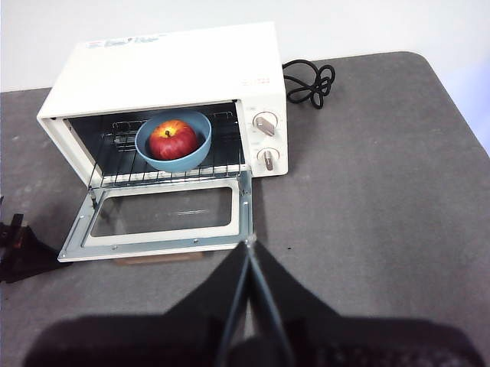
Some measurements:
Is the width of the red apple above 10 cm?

no

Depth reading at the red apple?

52.1 cm

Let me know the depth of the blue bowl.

50.5 cm

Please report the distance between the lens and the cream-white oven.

54.3 cm

